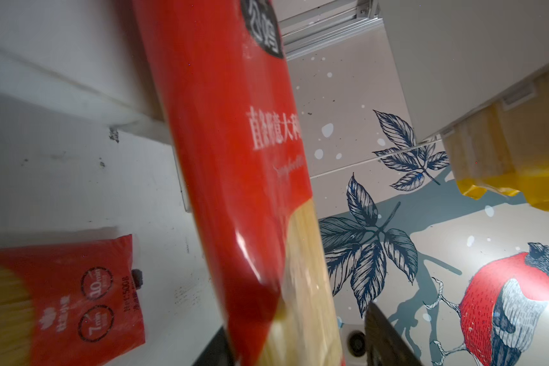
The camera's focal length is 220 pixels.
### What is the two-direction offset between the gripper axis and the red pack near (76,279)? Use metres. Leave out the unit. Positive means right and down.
(-0.150, 0.027)

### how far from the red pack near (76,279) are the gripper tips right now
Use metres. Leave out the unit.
0.159

